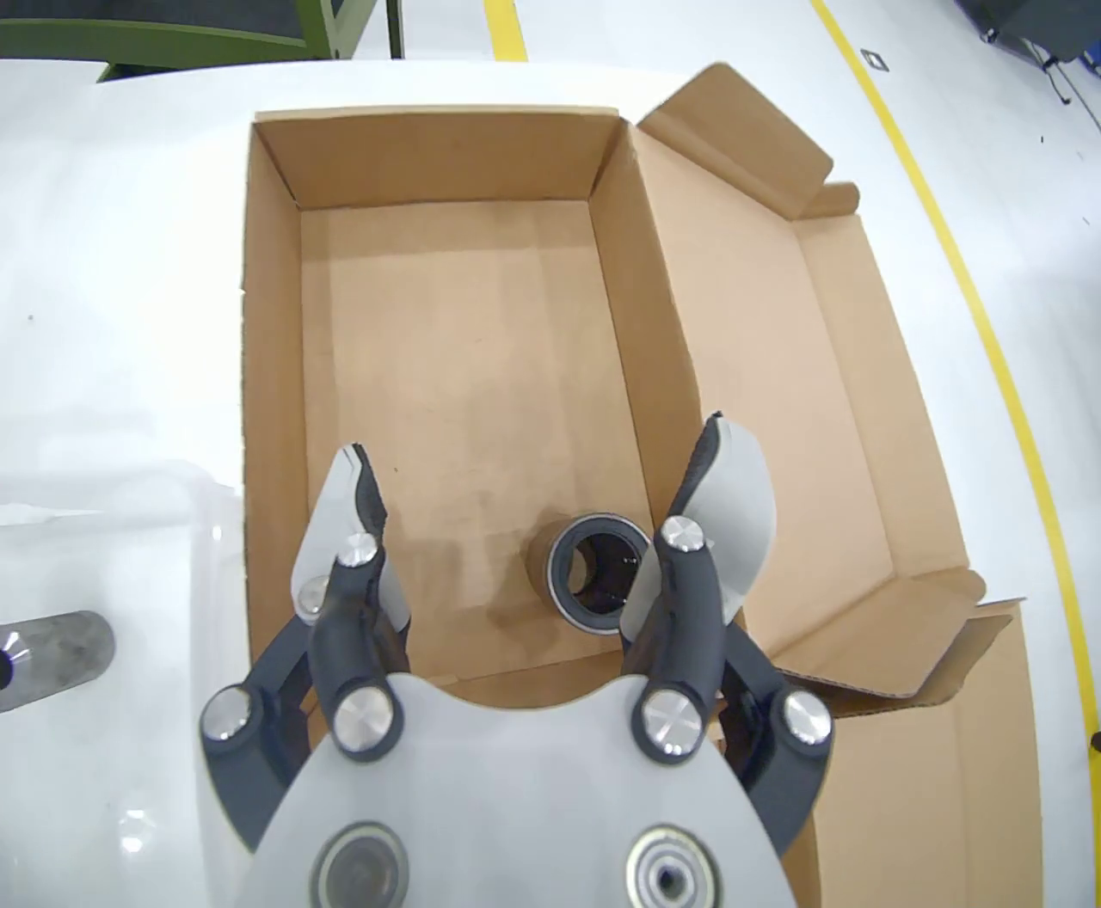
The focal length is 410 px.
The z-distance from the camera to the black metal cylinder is twenty-four centimetres.
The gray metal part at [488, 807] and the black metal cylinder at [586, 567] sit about twenty centimetres from each other.
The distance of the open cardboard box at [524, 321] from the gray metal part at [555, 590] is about seventeen centimetres.
